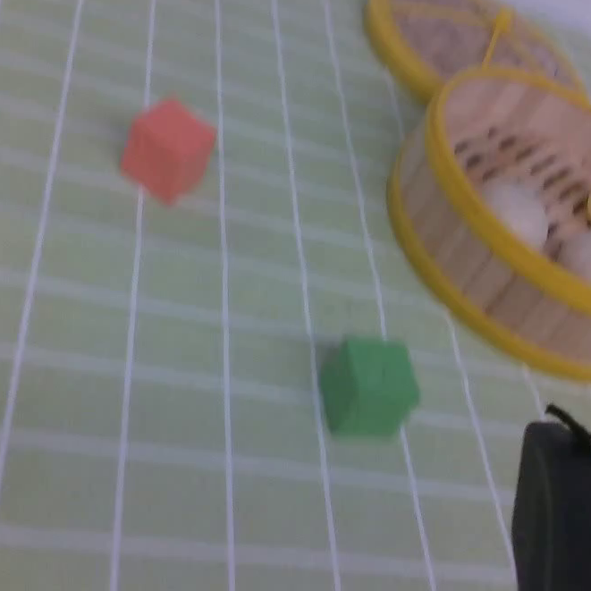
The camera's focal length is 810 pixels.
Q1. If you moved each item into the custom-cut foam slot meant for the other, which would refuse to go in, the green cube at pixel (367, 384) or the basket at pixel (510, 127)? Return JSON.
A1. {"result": "the basket"}

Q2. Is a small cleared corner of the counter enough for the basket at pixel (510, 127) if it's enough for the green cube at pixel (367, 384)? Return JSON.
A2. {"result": "no"}

